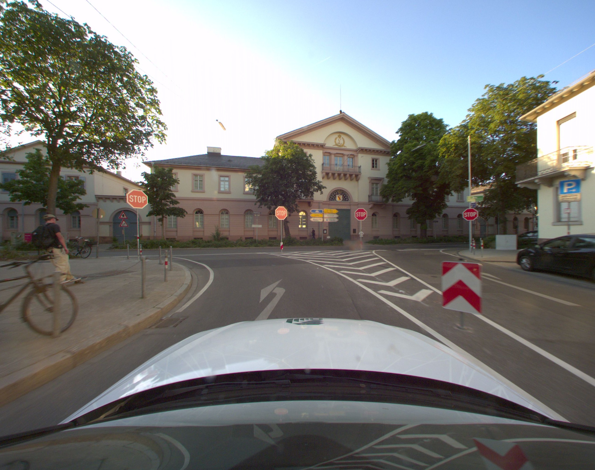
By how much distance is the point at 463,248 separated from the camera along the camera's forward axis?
65.5 feet

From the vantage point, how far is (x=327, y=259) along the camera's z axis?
468 inches

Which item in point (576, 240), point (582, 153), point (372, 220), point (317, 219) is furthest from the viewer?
point (372, 220)

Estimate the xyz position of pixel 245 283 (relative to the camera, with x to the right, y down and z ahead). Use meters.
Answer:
(-1.71, 1.50, 6.82)

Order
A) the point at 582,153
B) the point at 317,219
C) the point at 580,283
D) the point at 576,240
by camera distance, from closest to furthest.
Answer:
the point at 580,283, the point at 576,240, the point at 582,153, the point at 317,219

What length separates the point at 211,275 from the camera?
7.79m

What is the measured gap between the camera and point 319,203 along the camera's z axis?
3049 cm

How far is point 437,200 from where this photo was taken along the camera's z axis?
88.7ft

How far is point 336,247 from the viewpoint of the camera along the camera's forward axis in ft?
65.4

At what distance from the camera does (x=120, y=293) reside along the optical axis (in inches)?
196

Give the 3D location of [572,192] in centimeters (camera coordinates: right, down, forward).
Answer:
(1150, -174, 946)

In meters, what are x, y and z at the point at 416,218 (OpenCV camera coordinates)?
(14.82, -1.89, 28.65)

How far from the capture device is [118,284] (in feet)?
18.8

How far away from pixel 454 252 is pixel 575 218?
6018mm

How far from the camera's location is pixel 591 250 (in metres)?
6.56

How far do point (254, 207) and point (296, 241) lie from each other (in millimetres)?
8548

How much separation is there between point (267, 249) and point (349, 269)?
11189 millimetres

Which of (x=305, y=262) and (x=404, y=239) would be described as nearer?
(x=305, y=262)

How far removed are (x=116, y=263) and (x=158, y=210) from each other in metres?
15.1

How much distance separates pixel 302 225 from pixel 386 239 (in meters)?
10.9

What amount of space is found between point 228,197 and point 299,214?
9.30 m

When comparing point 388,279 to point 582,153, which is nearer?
point 388,279

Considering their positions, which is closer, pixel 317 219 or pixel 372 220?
pixel 317 219
